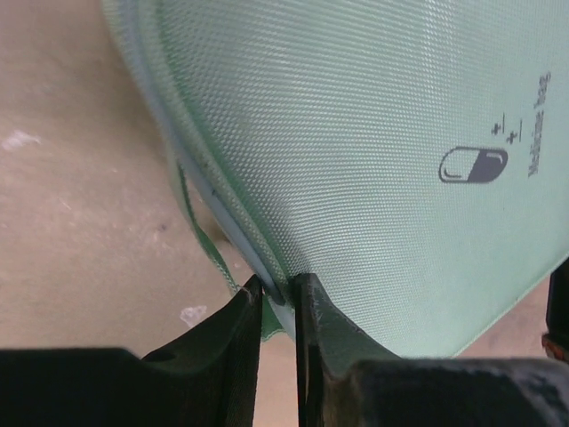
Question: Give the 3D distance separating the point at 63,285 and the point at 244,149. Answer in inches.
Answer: ~5.8 inches.

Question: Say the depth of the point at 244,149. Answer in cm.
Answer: ~10.3 centimeters.

